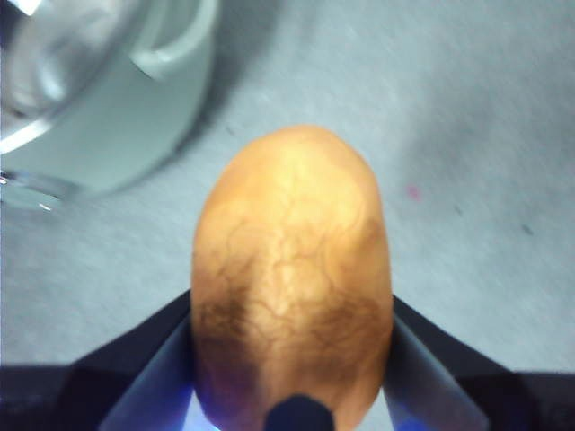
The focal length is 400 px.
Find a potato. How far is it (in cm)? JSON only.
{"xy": [293, 278], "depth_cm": 8.1}
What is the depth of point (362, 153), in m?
0.33
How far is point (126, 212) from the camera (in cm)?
35.0
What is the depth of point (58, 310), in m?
0.35
